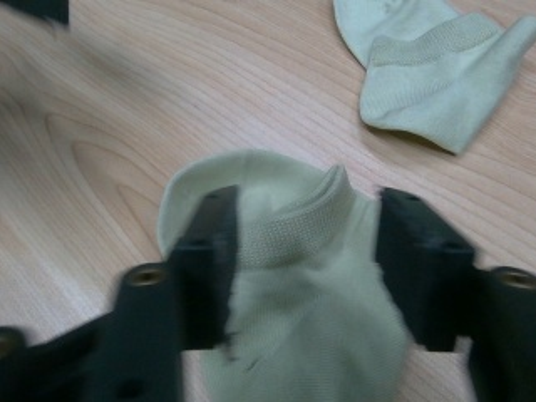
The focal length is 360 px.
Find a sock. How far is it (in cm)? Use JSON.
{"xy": [439, 79], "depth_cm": 18.1}
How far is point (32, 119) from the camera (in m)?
0.19
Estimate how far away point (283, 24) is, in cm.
22.4
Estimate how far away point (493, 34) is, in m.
0.19
